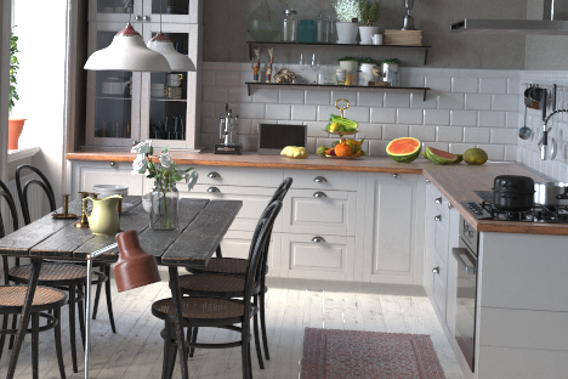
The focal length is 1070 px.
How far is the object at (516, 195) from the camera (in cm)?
474.7
